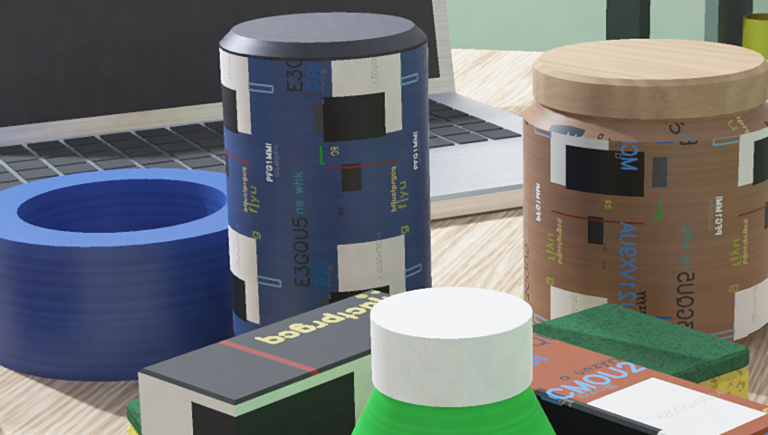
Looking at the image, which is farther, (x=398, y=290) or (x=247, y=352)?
(x=398, y=290)

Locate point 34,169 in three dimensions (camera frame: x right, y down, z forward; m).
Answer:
(-0.167, -0.023, 0.857)

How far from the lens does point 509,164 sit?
84.9cm

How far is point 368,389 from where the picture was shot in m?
0.384

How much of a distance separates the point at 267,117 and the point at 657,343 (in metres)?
0.141

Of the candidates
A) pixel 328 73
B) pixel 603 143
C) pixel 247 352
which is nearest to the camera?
pixel 247 352

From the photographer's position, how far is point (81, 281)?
23.78 inches

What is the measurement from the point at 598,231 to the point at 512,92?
0.470 metres

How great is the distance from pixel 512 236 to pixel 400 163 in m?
0.222

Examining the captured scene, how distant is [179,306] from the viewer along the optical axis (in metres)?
0.612

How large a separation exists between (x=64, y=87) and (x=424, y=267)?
40.1 centimetres

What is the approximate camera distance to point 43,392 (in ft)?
1.982

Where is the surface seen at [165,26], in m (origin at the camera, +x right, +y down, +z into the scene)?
(-0.116, -0.101, 0.949)

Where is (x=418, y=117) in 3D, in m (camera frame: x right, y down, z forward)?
(0.011, -0.031, 0.563)

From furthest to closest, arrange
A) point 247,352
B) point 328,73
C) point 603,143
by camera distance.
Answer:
1. point 603,143
2. point 328,73
3. point 247,352

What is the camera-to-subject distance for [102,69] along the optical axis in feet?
3.070

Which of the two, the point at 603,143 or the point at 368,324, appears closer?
the point at 368,324

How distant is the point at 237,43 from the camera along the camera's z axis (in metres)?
0.554

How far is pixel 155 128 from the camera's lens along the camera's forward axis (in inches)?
37.20

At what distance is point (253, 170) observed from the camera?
0.557 metres

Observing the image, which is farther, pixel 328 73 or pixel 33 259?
pixel 33 259

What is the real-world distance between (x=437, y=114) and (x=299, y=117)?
1.363 ft

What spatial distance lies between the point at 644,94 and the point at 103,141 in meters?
0.396
